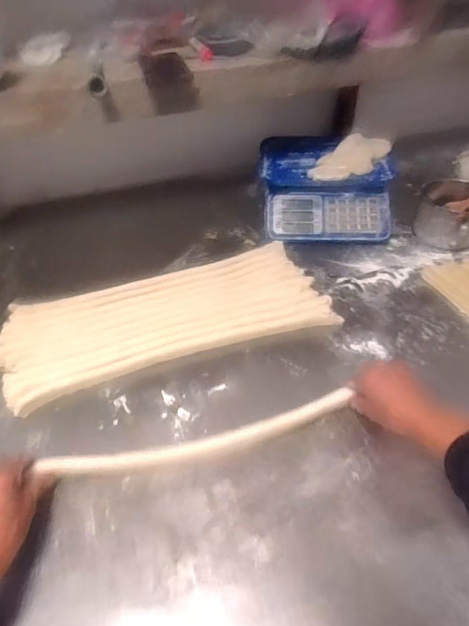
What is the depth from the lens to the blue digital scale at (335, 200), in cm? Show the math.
Edge pixels: (260, 177), (394, 177)
Physical span across the view ≈ 31.3 cm
Span in pixels = 394 − 260 = 134 px
Focal length ≈ 400 px
Distance = focal length × physical span / span in pixels = 400 × 31.3 / 134 = 93.4 cm
